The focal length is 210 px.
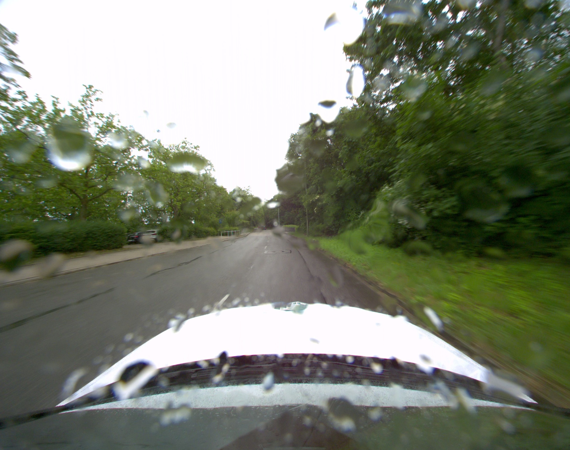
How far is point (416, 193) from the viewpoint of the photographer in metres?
6.64

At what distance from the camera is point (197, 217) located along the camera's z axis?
3361 cm

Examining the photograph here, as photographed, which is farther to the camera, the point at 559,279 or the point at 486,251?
the point at 486,251

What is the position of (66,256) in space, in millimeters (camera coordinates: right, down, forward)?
(-12892, 1894, 12364)

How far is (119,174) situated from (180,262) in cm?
952

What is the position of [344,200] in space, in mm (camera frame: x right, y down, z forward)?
(4340, -1772, 16586)

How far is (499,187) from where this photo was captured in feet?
18.0

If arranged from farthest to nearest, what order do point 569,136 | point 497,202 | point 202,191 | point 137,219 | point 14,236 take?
point 137,219, point 202,191, point 14,236, point 497,202, point 569,136

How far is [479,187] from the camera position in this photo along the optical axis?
5.90 meters

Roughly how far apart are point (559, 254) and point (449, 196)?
95.1 inches

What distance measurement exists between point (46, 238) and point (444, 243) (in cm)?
1857

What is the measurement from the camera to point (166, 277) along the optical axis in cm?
688

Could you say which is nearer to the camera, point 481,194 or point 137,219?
point 481,194

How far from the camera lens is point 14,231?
10199mm

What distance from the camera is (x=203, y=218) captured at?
34368mm

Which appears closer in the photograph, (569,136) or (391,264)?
(569,136)

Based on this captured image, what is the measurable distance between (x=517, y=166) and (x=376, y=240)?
5423 millimetres

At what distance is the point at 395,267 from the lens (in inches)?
226

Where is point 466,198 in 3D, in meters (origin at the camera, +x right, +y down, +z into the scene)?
(5.14, -0.71, 6.18)

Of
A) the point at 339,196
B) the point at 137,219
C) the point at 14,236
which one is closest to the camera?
the point at 14,236

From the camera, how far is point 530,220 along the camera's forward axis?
520 cm

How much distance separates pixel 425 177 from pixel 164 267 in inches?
402

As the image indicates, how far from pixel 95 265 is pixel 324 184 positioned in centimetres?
1930
